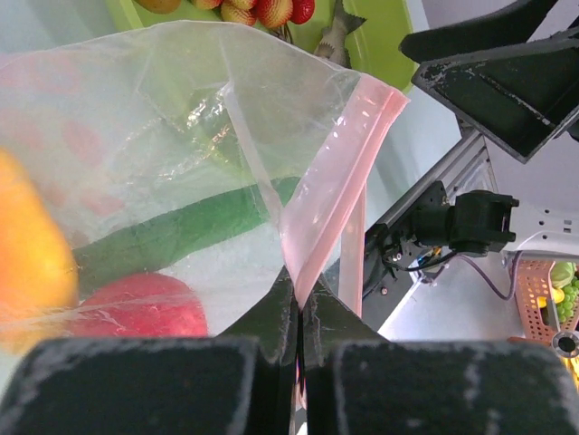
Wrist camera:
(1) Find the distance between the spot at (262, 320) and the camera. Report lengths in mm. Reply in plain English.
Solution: The depth is 88 millimeters.
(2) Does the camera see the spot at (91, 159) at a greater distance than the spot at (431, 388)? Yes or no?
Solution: Yes.
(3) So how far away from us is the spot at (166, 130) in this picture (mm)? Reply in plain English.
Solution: About 355 millimeters from the camera.
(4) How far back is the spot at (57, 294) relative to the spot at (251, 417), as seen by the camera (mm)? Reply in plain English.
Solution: By about 260 millimeters.
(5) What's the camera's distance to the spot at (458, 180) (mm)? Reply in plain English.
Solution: About 718 millimeters from the camera.
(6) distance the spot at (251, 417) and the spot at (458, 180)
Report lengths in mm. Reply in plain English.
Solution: My estimate is 759 millimeters.
